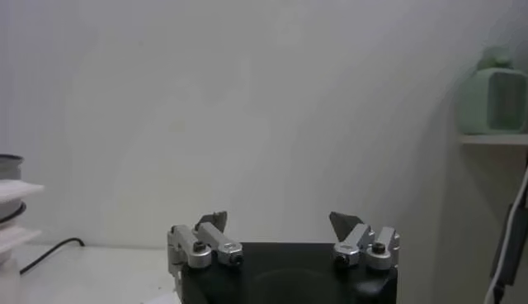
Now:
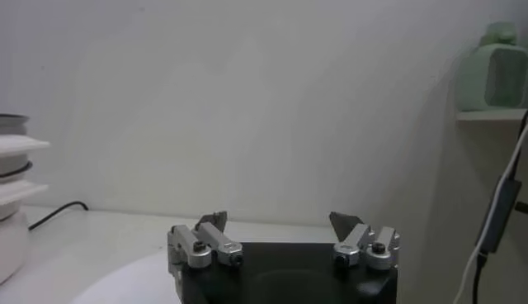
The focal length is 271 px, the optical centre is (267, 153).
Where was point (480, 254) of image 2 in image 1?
[497, 286]
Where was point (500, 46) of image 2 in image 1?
[498, 70]
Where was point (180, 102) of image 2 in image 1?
[179, 133]
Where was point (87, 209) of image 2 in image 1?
[83, 245]
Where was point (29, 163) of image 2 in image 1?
[22, 206]
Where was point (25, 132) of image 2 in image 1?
[19, 176]
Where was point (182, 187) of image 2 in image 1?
[182, 219]
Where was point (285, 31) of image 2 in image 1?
[283, 60]
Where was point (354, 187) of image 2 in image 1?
[359, 215]
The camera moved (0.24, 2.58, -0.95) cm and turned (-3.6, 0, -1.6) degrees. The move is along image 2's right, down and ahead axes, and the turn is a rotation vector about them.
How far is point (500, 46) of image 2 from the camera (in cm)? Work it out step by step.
Match in image 1: (498, 70)
Lens distortion: small
Without the rotation = (498, 70) rotated by (3.6, 0, 1.6) degrees = (505, 58)
Parallax in y = 58 - 46 = 12 px
Pixels from centre = 58 - 153 = -95 px
Depth = (focal length · move down - pixels from centre · move ahead) / parallax = (271 · 2.58 - (-95) · (-0.95)) / 12 = (699.18 - 90.25) / 12 = 608.93 / 12 = 50.7 cm
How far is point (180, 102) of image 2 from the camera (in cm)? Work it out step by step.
Match in image 1: (179, 133)
Lens distortion: small
Without the rotation = (179, 133) rotated by (3.6, 0, 1.6) degrees = (179, 113)
Parallax in y = 113 - 102 = 11 px
Pixels from centre = 113 - 153 = -40 px
Depth = (focal length · move down - pixels from centre · move ahead) / parallax = (271 · 2.58 - (-40) · (-0.95)) / 11 = (699.18 - 38) / 11 = 661.18 / 11 = 60.1 cm
